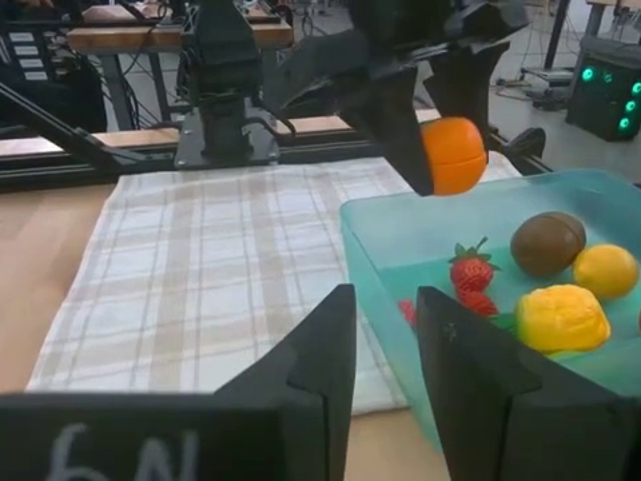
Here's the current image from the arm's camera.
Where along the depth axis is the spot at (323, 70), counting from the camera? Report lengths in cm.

21.5 centimetres

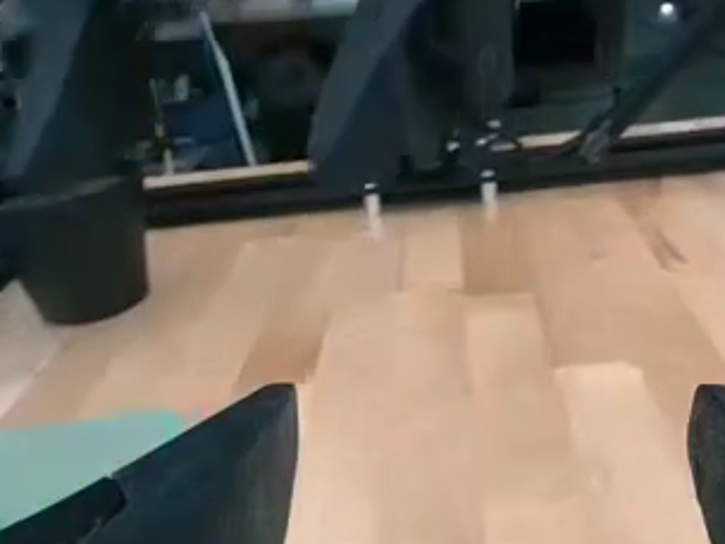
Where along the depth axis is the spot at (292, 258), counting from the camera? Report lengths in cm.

64.6 centimetres

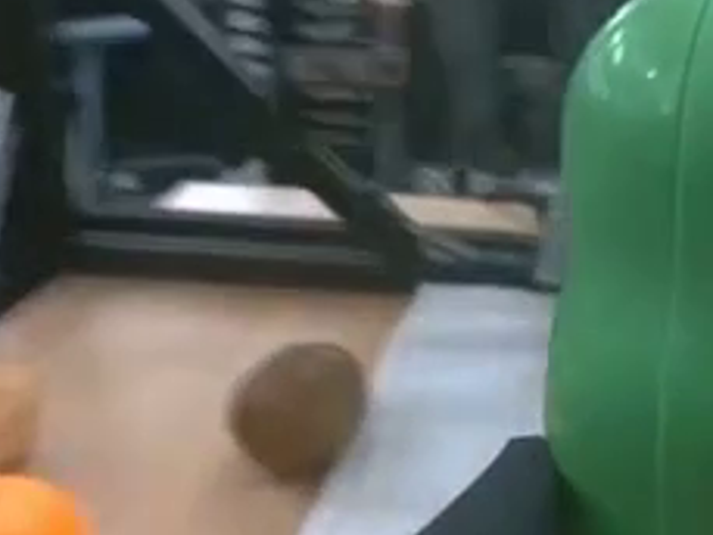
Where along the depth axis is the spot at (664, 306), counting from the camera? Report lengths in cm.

8.9 centimetres

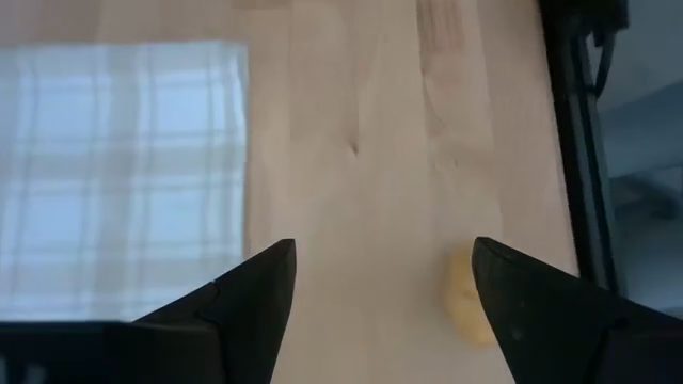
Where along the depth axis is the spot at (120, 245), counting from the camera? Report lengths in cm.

21.1 centimetres

